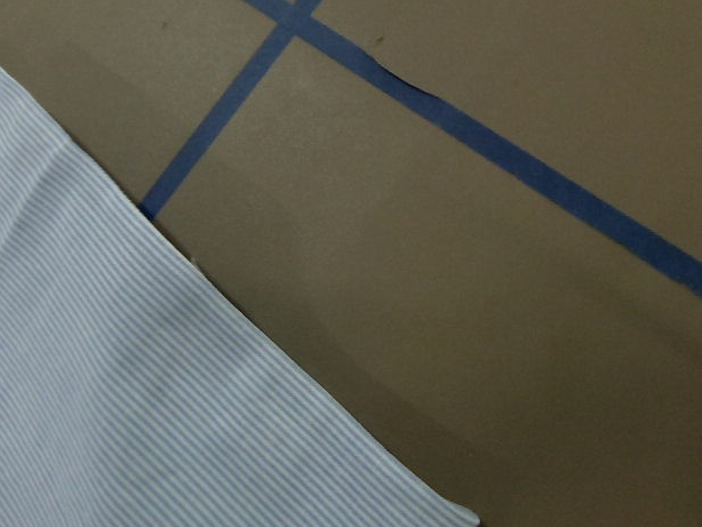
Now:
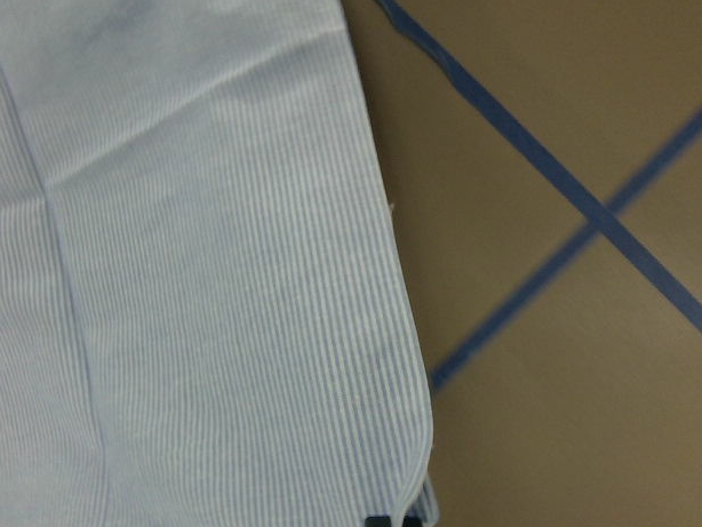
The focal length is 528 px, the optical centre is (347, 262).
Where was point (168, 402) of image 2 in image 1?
out of view
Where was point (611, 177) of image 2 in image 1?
out of view
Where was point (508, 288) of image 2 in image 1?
out of view
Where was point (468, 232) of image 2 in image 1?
out of view
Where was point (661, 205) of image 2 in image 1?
out of view
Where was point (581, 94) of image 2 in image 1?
out of view
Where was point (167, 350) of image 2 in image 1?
out of view
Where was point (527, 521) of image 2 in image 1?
out of view
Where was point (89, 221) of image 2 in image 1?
out of view
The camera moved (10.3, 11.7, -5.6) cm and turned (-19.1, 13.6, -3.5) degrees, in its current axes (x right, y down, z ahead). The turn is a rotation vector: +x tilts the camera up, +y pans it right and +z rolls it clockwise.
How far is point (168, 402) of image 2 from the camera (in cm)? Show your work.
In image 1: out of view, so can't triangulate
Depth ≈ 26.2 cm
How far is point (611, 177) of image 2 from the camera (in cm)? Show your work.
In image 1: out of view, so can't triangulate
Depth ≈ 26.3 cm
